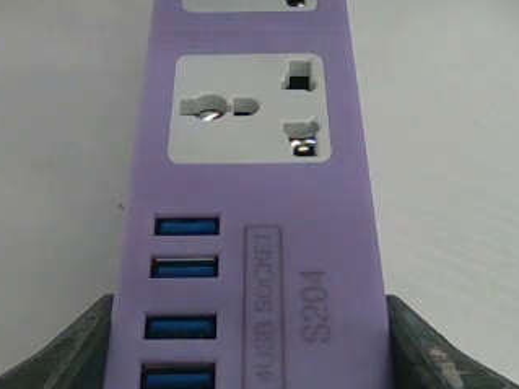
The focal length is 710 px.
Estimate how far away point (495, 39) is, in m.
0.260
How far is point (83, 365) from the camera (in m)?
0.105
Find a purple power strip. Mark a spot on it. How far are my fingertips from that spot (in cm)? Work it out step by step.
Where the fingertips would meet: at (254, 310), depth ≈ 14.9 cm
Purple power strip: at (252, 155), depth ≈ 14.3 cm
Forward = object depth − fingertip depth = 14.3 − 14.9 = -0.6 cm
Right of the fingertips ≈ 0.0 cm
Down from the fingertips ≈ -3.2 cm
Total distance = √(forward² + right² + down²) = √((-0.6)² + 0.0² + (-3.2)²) = 3.3 cm
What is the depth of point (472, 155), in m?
0.238
